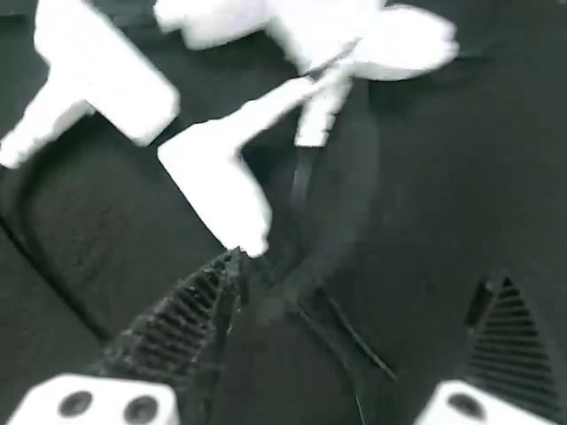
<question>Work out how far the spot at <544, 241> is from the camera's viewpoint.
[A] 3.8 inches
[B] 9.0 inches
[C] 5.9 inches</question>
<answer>B</answer>
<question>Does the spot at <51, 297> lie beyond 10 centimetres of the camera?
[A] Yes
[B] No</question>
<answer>A</answer>
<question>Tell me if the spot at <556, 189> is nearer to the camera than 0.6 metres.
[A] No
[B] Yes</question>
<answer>B</answer>
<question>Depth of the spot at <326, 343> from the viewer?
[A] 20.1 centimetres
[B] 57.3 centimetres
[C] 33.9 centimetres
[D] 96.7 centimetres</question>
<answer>A</answer>
